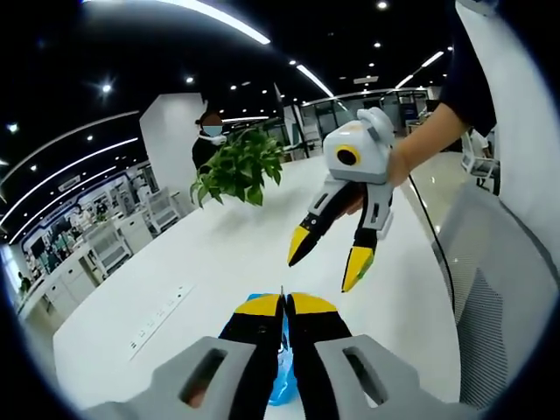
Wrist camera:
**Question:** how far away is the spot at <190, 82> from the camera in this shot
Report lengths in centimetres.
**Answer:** That's 257.6 cm.

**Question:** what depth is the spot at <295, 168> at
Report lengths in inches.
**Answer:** Somewhere near 57.8 in.

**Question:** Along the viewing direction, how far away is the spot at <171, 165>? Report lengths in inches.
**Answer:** 109.2 in from the camera.

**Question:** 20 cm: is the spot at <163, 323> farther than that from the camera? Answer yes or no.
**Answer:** yes

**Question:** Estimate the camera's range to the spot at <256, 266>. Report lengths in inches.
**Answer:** It's about 17.6 in away.

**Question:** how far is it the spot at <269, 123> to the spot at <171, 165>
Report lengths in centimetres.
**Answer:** Looks like 341.7 cm.

